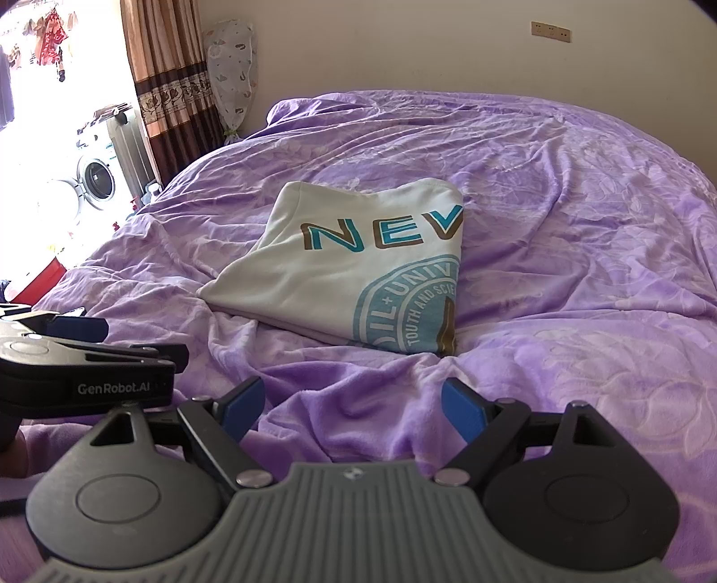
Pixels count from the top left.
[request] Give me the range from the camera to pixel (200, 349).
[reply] approx. 0.254m
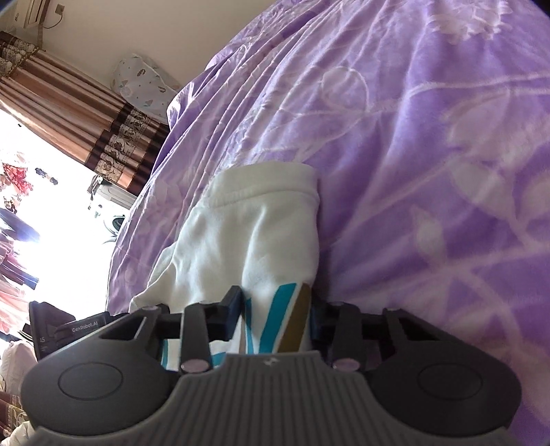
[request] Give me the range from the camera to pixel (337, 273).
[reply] approx. 0.130m
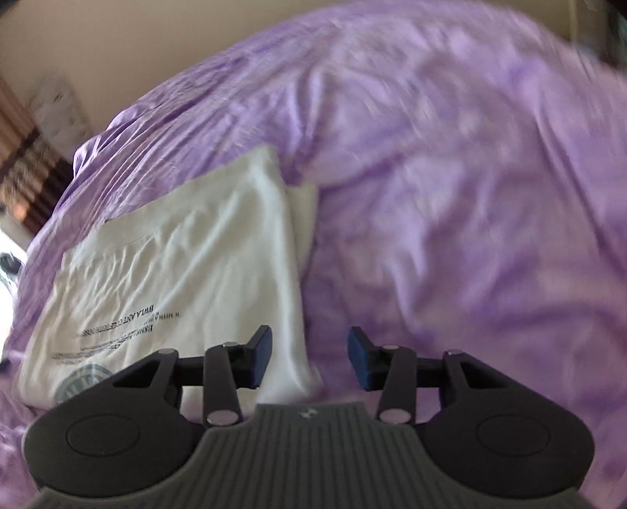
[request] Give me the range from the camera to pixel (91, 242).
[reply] approx. 0.419m
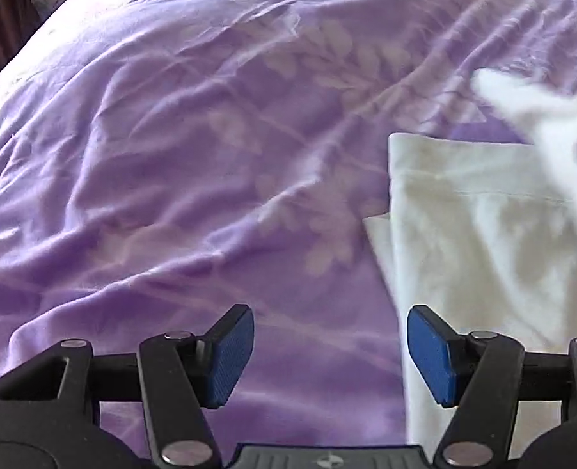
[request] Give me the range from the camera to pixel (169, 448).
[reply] approx. 0.065m
